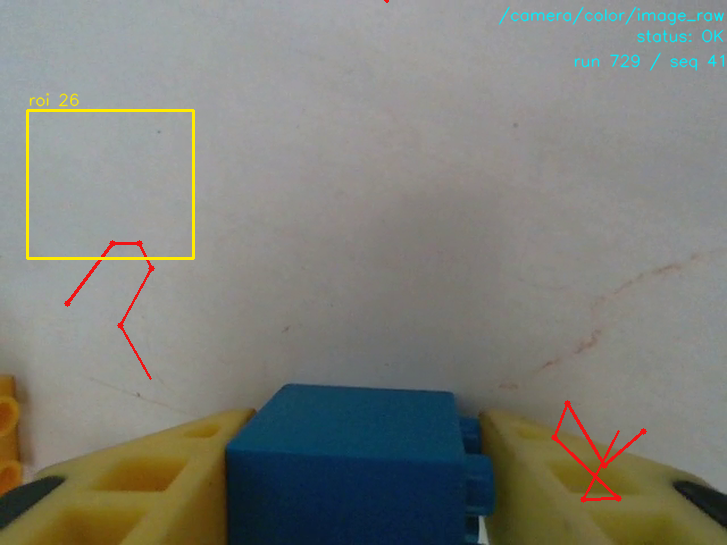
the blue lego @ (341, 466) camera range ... 6.9cm
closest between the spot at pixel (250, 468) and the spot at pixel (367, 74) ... the spot at pixel (250, 468)
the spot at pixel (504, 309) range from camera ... 9.4cm
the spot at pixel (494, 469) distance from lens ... 8.0cm
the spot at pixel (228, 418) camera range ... 8.5cm
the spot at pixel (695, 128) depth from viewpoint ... 8.6cm
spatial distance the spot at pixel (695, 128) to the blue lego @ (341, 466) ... 9.1cm
